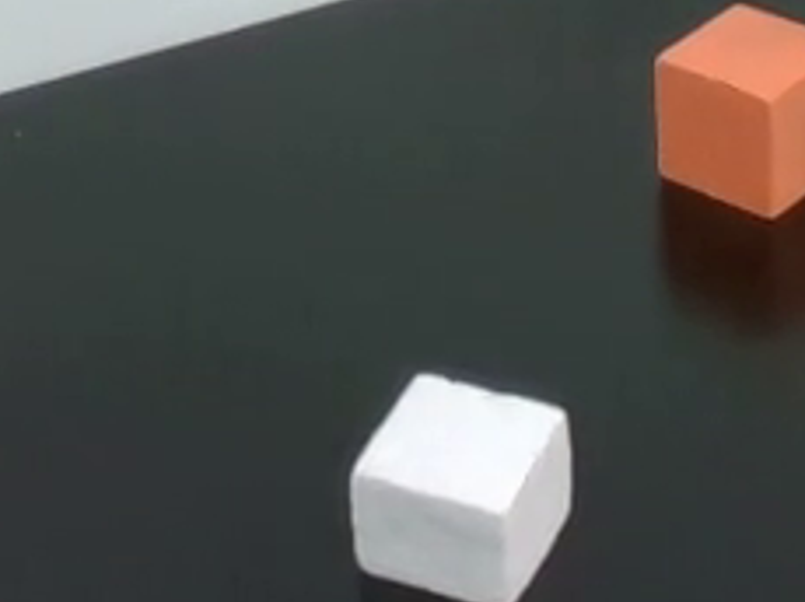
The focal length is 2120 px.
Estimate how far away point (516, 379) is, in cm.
49.6
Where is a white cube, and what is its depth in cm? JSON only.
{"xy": [463, 481], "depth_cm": 42.6}
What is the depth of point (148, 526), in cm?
46.1
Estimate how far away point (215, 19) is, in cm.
66.3
